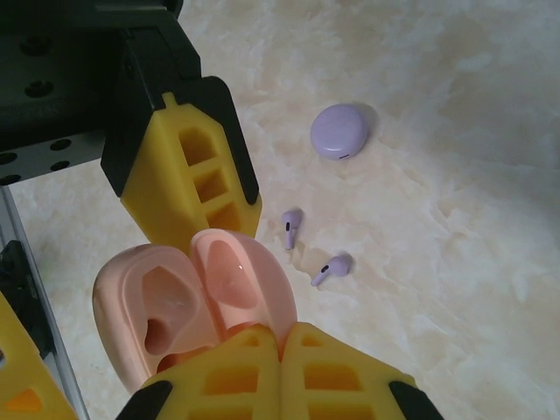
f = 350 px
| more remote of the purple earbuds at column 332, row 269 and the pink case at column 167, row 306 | The purple earbuds |
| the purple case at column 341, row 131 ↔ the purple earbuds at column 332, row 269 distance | 4.5 in |
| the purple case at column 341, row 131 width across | 1.9 in |
